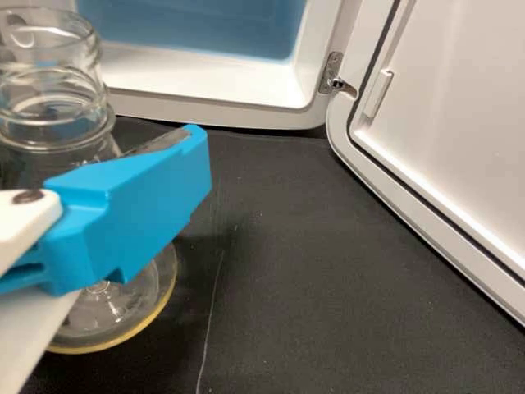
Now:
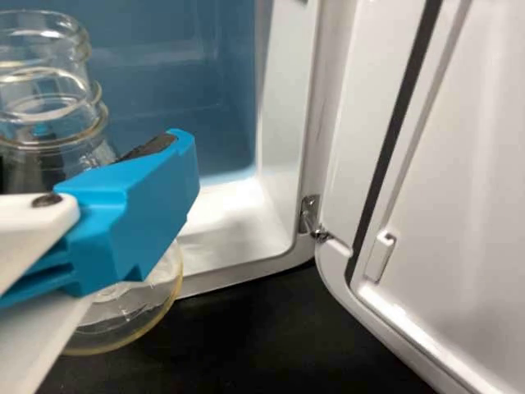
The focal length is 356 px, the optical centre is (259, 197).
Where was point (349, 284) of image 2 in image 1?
[348, 128]
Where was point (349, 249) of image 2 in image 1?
[355, 93]
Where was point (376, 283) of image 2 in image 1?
[372, 121]
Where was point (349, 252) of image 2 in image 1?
[355, 96]
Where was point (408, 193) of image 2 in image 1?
[410, 28]
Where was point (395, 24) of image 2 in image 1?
out of view
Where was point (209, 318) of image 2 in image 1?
[233, 140]
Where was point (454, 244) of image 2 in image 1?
[434, 63]
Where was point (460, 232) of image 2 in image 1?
[440, 51]
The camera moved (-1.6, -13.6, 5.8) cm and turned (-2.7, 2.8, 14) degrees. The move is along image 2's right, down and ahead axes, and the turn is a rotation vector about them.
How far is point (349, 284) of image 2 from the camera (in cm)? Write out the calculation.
In image 1: (348, 128)
Lens distortion: small
Without the rotation = (348, 128) rotated by (2.7, -2.8, -14) degrees = (309, 94)
Parallax in y = 94 - 284 = -190 px
Pixels from centre = 94 - 197 = -103 px
Depth = (focal length * move down - pixels from centre * move ahead) / parallax = (356 * (-13.6) - (-103) * 5.8) / (-190) = (-4841.6 - (-597.4)) / (-190) = -4244.2 / (-190) = 22.3 cm
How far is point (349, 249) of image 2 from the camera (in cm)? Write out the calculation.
In image 1: (355, 93)
Lens distortion: small
Without the rotation = (355, 93) rotated by (2.7, -2.8, -14) degrees = (308, 58)
Parallax in y = 58 - 249 = -191 px
Pixels from centre = 58 - 197 = -139 px
Depth = (focal length * move down - pixels from centre * move ahead) / parallax = (356 * (-13.6) - (-139) * 5.8) / (-191) = (-4841.6 - (-806.2)) / (-191) = -4035.4 / (-191) = 21.1 cm
